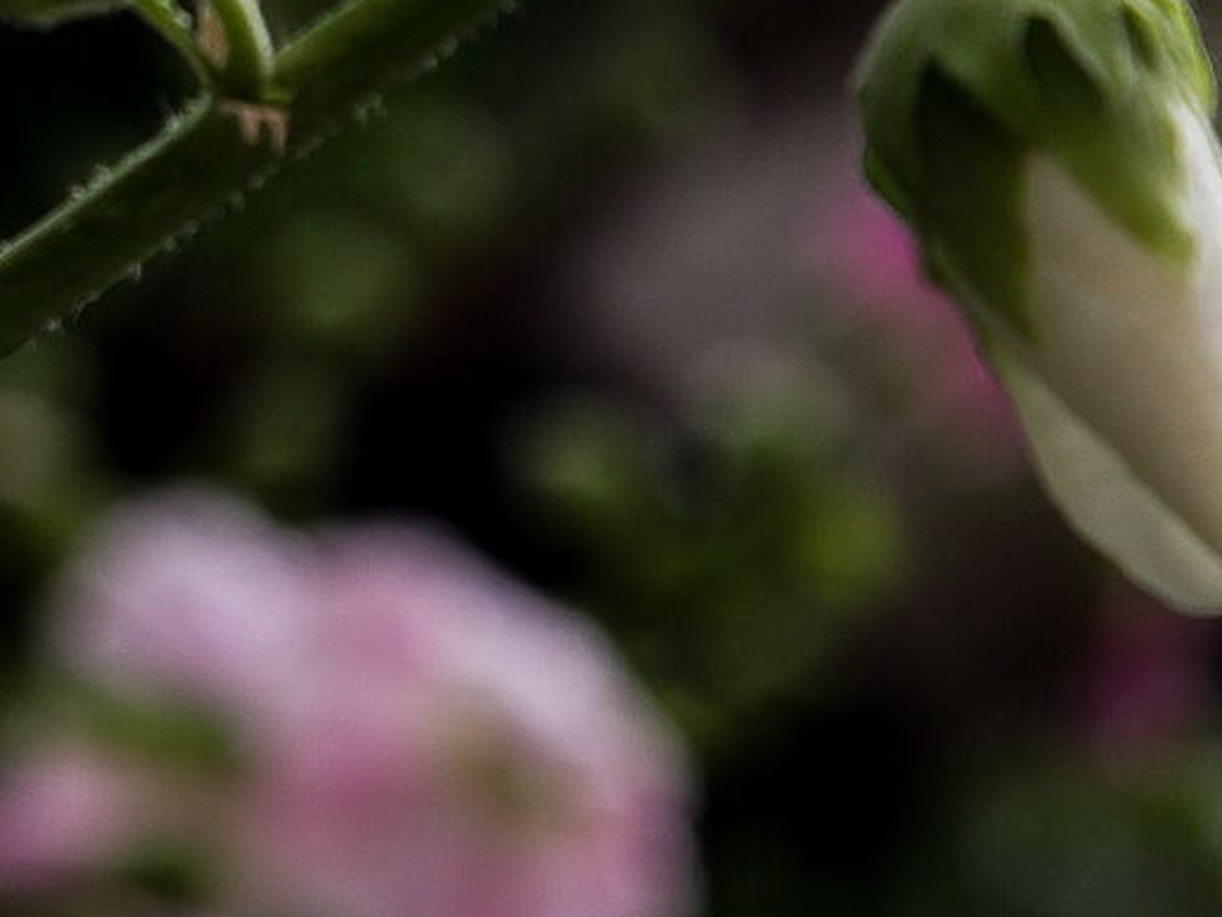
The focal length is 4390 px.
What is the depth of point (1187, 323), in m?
0.251
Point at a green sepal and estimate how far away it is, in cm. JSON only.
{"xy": [1024, 100], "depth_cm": 25.5}
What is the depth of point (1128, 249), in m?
0.253
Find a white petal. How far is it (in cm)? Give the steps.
Position in the image: (1152, 385)
Endpoints: (1055, 162), (1192, 605)
Size in pixels = sqrt((1192 - 1055)**2 + (605 - 162)**2) = 464 px
Real size ~ 2.7 cm
Distance from the camera = focal length * real size / size in pixels = 4390 * 2.7 / 464 = 25.5 cm
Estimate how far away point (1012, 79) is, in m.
0.255
